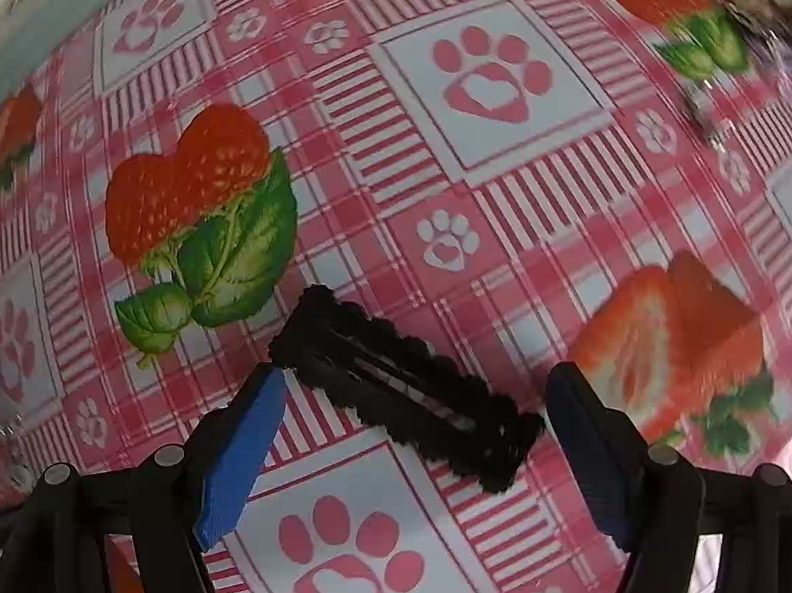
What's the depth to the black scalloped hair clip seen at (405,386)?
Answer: Approx. 11.7 centimetres
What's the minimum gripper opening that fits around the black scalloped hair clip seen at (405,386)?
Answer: Approx. 2.8 centimetres
